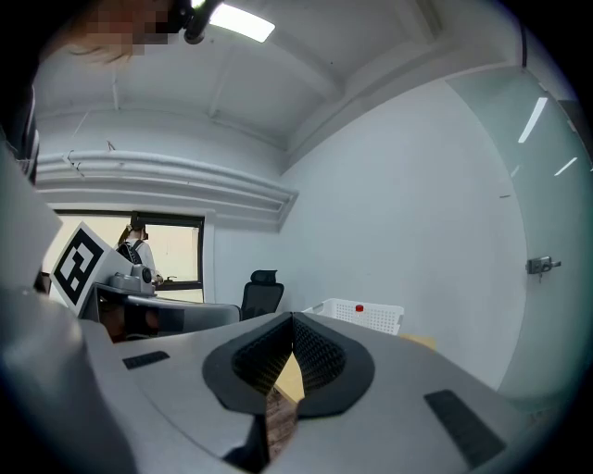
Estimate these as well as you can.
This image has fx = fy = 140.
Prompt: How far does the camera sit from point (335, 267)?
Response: approximately 129.8 centimetres

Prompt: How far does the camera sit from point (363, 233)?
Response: approximately 110.8 centimetres

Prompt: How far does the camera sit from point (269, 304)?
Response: approximately 130.4 centimetres

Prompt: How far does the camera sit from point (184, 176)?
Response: approximately 108.8 centimetres

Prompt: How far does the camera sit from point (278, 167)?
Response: approximately 217.3 centimetres

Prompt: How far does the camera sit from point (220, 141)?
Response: approximately 160.4 centimetres

